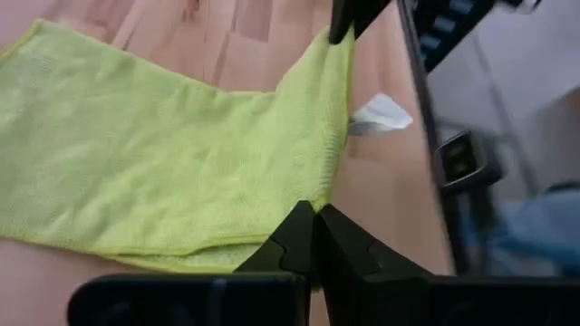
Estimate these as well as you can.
Taking pixel column 33, row 101 as the reference, pixel column 530, row 81 is farther away by 191 cm.
The vector from pixel column 393, row 226 to pixel column 389, row 26 has a length of 28 cm.
Along the camera's viewing axis, pixel column 389, row 26 is 39 cm out.
Looking through the camera, pixel column 161, row 248 is about 18 cm away.
